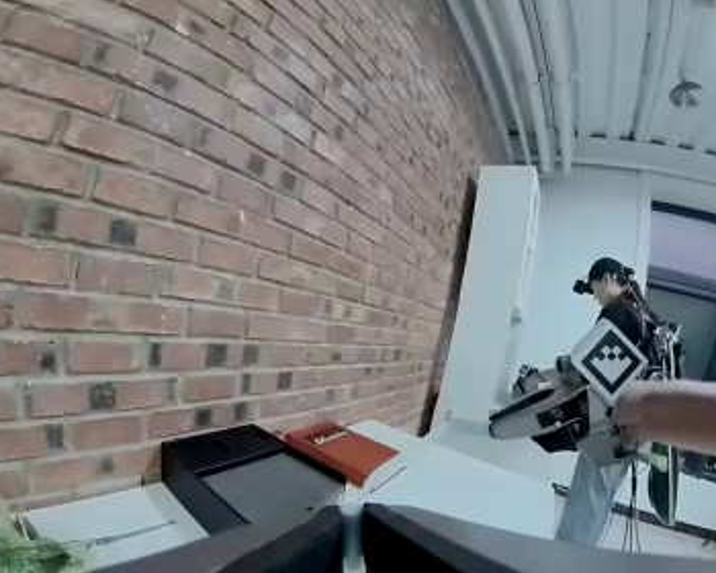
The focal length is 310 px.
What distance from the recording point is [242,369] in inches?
21.77

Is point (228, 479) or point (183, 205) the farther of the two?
point (183, 205)

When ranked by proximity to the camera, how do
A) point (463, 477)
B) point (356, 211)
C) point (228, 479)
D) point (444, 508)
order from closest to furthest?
point (228, 479) → point (444, 508) → point (463, 477) → point (356, 211)

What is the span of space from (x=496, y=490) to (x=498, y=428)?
439mm

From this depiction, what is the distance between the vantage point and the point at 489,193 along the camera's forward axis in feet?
4.62

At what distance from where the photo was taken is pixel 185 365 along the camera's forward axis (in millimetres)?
457

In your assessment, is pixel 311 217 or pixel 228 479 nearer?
pixel 228 479

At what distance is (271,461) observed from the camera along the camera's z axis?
1.531 ft

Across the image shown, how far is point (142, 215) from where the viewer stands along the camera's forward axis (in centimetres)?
39.2

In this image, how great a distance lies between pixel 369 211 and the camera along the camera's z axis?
0.86 meters

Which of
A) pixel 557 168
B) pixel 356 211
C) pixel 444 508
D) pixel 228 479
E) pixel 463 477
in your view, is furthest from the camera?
pixel 557 168

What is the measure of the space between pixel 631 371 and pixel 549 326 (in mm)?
2280

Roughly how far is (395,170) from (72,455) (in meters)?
1.02

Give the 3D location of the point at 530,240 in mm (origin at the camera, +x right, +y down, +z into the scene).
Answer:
(827, -244, 1407)

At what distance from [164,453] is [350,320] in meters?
0.56

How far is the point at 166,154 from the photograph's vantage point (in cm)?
41.2

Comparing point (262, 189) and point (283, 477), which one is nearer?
point (283, 477)

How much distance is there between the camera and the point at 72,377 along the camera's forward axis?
1.021 ft

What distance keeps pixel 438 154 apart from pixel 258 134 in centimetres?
85.5

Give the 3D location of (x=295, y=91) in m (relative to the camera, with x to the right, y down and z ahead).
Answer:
(-0.122, -0.406, 0.598)

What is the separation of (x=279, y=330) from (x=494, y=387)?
102.9cm

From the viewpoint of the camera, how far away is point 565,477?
1891mm

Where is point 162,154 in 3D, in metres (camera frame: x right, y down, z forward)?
(-0.283, -0.206, 0.407)
